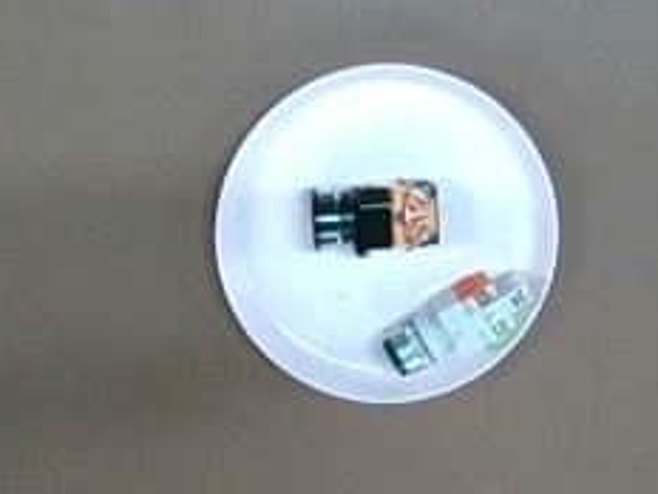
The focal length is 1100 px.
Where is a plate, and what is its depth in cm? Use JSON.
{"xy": [279, 273], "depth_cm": 60.4}
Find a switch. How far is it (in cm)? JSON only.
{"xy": [455, 322], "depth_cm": 59.2}
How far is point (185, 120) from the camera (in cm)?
59.6
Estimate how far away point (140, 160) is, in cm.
59.9
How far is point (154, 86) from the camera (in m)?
0.592
